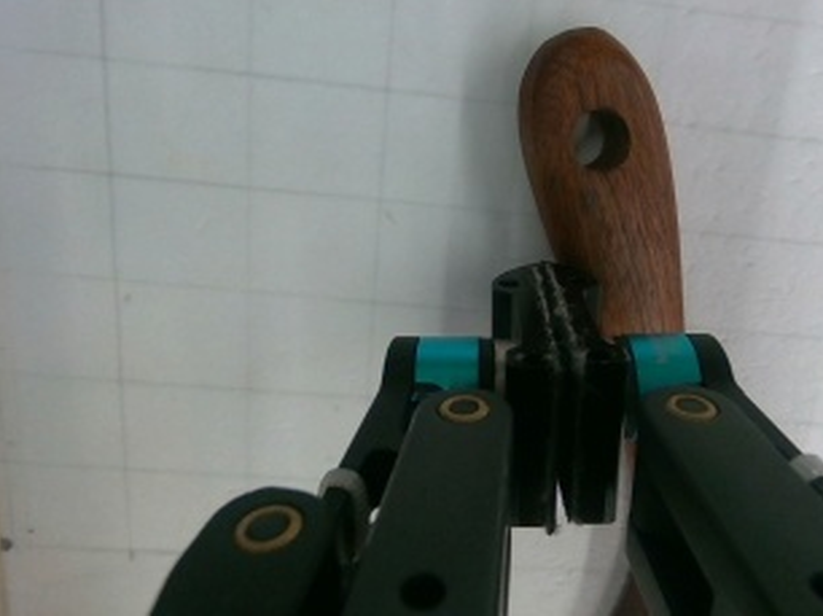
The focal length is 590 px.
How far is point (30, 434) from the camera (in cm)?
11.5
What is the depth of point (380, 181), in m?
0.107
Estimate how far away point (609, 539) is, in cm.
13.1
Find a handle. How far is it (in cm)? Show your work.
Position in the image: (590, 133)
Edge pixels: (536, 200), (670, 170)
Size in the image = sqrt((670 - 536)**2 + (200 - 170)**2) = 137 px
Actual size ~ 2.1 cm
Depth = focal length * actual size / size in the image = 590 * 2.1 / 137 = 9.0 cm
